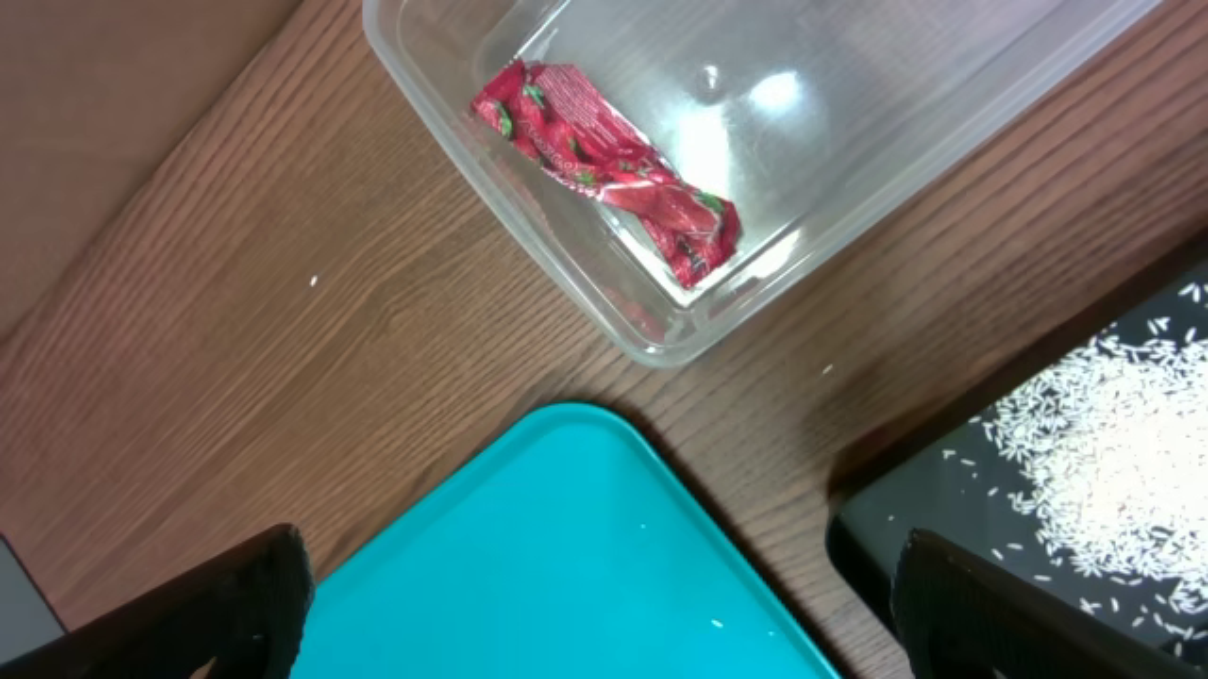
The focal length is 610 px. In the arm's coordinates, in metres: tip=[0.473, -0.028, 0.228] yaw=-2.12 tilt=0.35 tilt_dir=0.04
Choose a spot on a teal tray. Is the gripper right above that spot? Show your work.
Teal tray: pixel (559, 572)
Spot straight below the gripper: (688, 344)
Error right in the image: about -0.070 m
Error up in the image: about -0.137 m
Image right, in the arm's axes = (cos(yaw), sin(yaw)) = (cos(-2.12), sin(-2.12)) = (-0.522, -0.853)
Image up, in the arm's axes = (-sin(yaw), cos(yaw)) = (0.853, -0.522)
Move = error right * image right + error up * image up = -0.070 * (-0.522, -0.853) + (-0.137) * (0.853, -0.522) = (-0.080, 0.131) m
Target = tip + move = (0.473, -0.028) + (-0.080, 0.131) = (0.393, 0.103) m
Distance to move = sqrt((-0.080)^2 + 0.131^2) = 0.153 m
Lined up (within 0.02 m)? 0.153 >= 0.02, so no
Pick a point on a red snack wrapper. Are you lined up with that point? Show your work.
Red snack wrapper: pixel (542, 106)
Spot straight below the gripper: (688, 344)
Error right in the image: about -0.065 m
Error up in the image: about 0.112 m
Image right, in the arm's axes = (cos(yaw), sin(yaw)) = (cos(-2.12), sin(-2.12)) = (-0.522, -0.853)
Image up, in the arm's axes = (-sin(yaw), cos(yaw)) = (0.853, -0.522)
Move = error right * image right + error up * image up = -0.065 * (-0.522, -0.853) + 0.112 * (0.853, -0.522) = (0.129, -0.003) m
Target = tip + move = (0.473, -0.028) + (0.129, -0.003) = (0.602, -0.031) m
Distance to move = sqrt(0.129^2 + (-0.003)^2) = 0.129 m
Lined up (within 0.02 m)? 0.129 >= 0.02, so no
